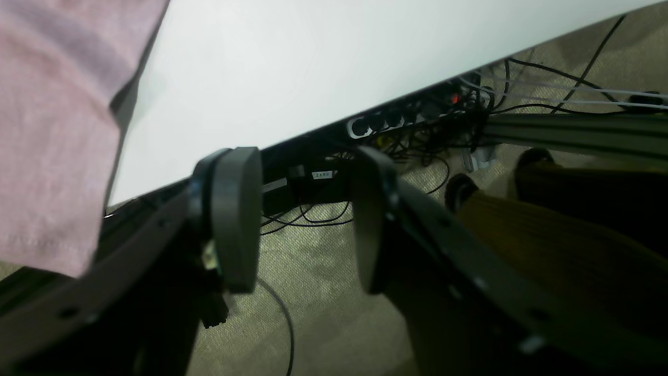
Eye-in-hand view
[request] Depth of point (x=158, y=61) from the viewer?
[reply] Looks like 14.2 cm.
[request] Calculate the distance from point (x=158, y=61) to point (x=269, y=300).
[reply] approx 88.0 cm
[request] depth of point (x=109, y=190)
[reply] Close to 15.0 cm.
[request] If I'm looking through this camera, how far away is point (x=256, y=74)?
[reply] Somewhere near 14.8 cm.
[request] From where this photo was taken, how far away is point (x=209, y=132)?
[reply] The camera is 15.0 cm from point (x=209, y=132).
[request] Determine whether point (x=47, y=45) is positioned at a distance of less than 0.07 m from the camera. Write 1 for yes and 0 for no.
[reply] 0
